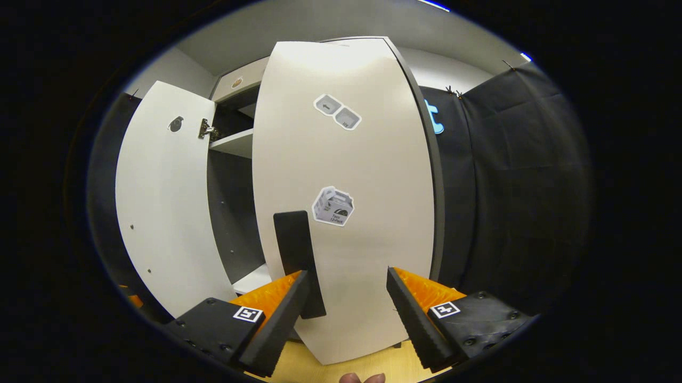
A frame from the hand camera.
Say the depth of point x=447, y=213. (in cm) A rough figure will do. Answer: About 89 cm.
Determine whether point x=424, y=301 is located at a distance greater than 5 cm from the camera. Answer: Yes.
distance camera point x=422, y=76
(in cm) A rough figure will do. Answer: About 93 cm.
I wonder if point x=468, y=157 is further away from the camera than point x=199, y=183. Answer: Yes.
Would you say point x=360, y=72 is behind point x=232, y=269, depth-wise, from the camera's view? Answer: No.
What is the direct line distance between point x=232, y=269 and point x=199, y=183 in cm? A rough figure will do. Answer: About 29 cm.
